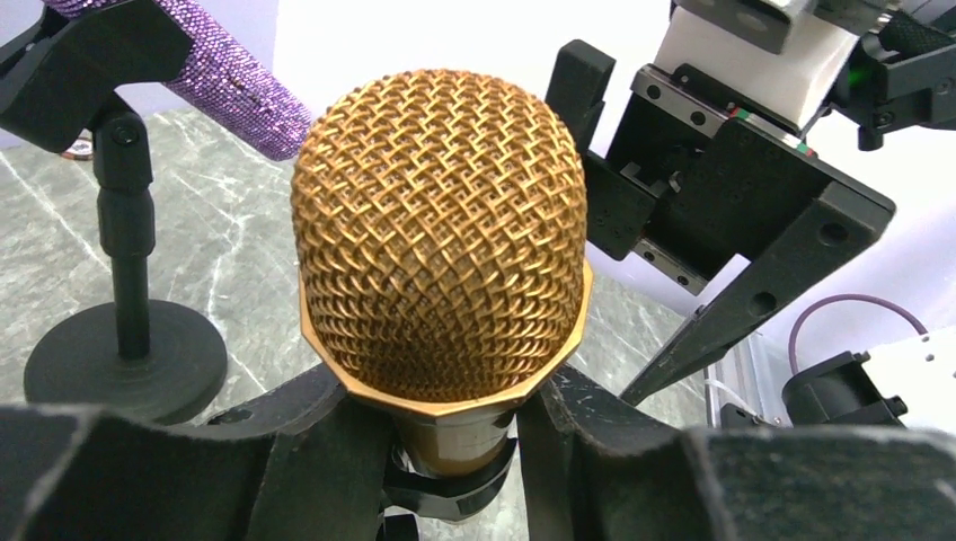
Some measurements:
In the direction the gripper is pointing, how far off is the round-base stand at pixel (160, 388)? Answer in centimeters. 5.5 cm
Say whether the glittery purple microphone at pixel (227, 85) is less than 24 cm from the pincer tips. yes
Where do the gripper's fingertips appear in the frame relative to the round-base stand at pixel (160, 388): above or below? above
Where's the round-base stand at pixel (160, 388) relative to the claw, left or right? left
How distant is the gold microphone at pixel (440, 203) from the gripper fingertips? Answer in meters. 0.086 m
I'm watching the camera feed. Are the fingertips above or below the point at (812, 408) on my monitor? above
